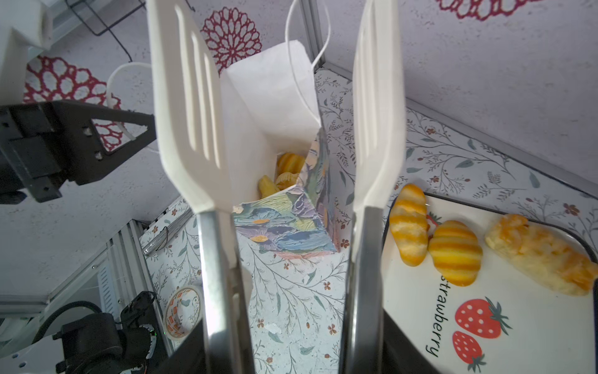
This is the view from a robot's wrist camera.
**Question:** Which way is the tray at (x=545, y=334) from the fingertips, left or right, and how far? A rough figure will do. Reply in plain English.
**Answer:** 34 cm to the right to line up with the tray.

**Question:** Robot self-check: advance 20 cm in gripper direction; still short of the tray? Reply YES or NO.
**Answer:** NO

**Question:** Figure out if the end effector must move up or down in its own image frame to point at the tray. Reply in plain English.
**Answer:** Shift down, then it points at the tray.

